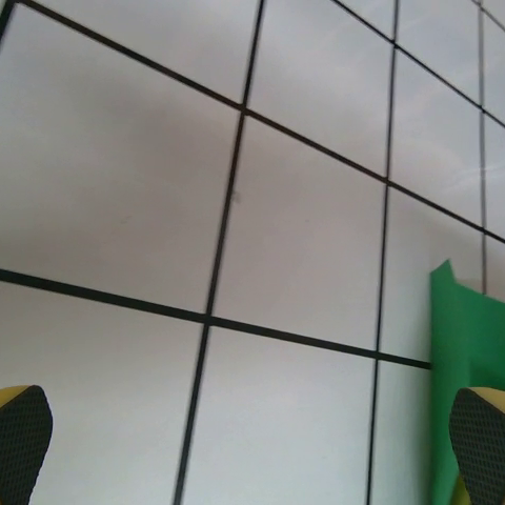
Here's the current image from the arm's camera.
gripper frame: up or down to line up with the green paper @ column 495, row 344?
It's down in the gripper's frame.
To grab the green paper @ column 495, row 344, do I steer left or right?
Right.
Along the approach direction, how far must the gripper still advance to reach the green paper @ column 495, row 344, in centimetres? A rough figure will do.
I'd say 15 centimetres.
